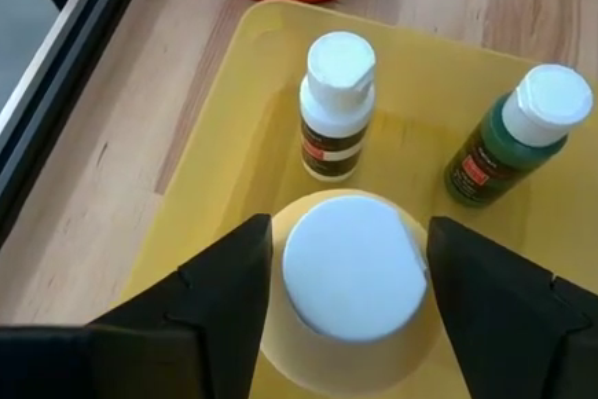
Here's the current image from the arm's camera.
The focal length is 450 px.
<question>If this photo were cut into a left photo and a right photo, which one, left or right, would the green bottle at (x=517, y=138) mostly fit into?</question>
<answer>right</answer>
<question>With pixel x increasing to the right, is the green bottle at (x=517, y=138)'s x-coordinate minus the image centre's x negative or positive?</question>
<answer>positive</answer>
